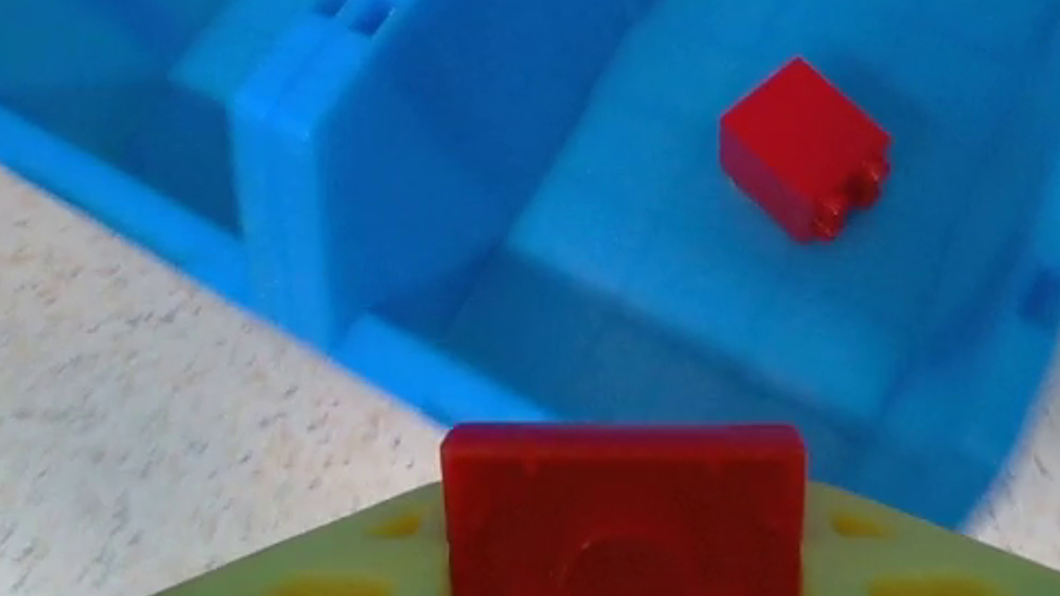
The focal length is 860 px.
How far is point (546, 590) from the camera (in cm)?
7.3
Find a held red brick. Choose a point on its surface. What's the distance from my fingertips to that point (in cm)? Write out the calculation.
Where the fingertips would meet: pixel (627, 529), depth ≈ 9.3 cm
Held red brick: pixel (623, 575), depth ≈ 7.3 cm
Ahead = object depth − fingertip depth = 7.3 − 9.3 = -2.0 cm
Right of the fingertips ≈ -0.1 cm
Down from the fingertips ≈ -0.4 cm
Distance = √(ahead² + right² + down²) = √((-2.0)² + (-0.1)² + (-0.4)²) = 2.0 cm
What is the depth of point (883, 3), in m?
0.294
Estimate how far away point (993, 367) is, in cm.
13.8
